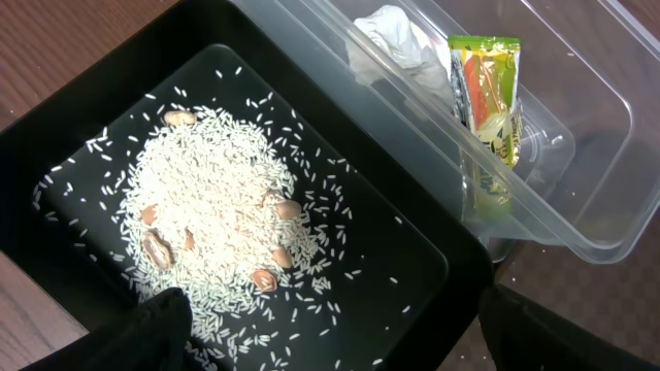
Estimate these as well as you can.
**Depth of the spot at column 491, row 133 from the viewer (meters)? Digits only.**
0.257

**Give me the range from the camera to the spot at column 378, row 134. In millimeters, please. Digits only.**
215

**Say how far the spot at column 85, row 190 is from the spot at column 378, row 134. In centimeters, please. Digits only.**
19.4

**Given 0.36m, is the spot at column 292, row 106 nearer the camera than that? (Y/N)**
Y

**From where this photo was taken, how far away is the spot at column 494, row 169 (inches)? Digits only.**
6.2

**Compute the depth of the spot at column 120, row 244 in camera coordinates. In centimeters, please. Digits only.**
21.3

